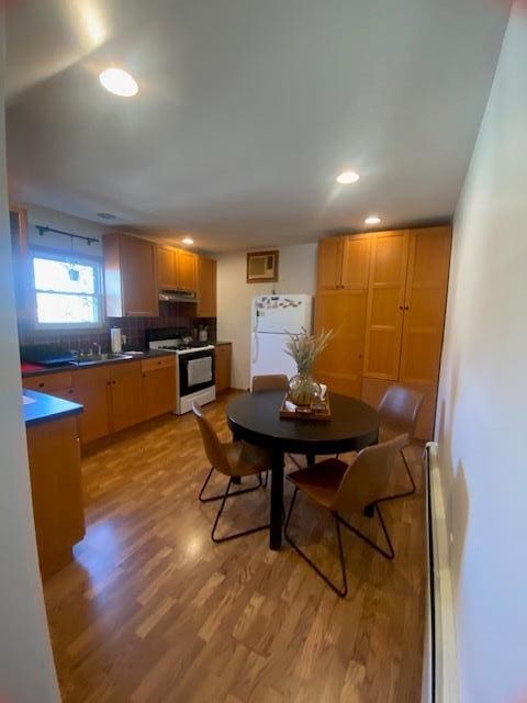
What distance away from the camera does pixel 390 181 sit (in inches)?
87.3

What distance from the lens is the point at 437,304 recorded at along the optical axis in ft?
10.0

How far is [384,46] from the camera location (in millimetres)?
1102

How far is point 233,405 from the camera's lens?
207 centimetres

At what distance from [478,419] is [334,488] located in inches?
34.4

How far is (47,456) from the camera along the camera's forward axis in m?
1.49

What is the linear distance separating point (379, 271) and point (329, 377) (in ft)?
4.51

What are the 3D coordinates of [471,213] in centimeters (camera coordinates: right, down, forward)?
(127, -84, 178)

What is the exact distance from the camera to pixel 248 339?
4914 millimetres

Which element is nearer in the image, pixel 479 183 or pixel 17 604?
pixel 17 604

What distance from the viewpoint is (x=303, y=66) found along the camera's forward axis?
119 centimetres

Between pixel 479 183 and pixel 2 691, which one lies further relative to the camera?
pixel 479 183

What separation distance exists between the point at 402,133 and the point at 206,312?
12.2 feet

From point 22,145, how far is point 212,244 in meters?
2.74

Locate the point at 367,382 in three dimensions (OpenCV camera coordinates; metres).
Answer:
(1.24, 0.37, 3.48)

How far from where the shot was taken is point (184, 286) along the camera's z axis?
14.2 feet

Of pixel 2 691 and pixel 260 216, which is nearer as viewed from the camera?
pixel 2 691

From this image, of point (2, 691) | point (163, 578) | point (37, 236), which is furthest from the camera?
point (37, 236)

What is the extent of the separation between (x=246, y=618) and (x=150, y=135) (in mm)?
2579

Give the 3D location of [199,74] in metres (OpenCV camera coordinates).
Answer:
(-0.27, -1.18, 1.25)

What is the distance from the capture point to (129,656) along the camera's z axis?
120cm

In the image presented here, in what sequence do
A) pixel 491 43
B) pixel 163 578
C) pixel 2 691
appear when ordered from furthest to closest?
1. pixel 163 578
2. pixel 491 43
3. pixel 2 691

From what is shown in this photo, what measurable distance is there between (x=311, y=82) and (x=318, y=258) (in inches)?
96.6
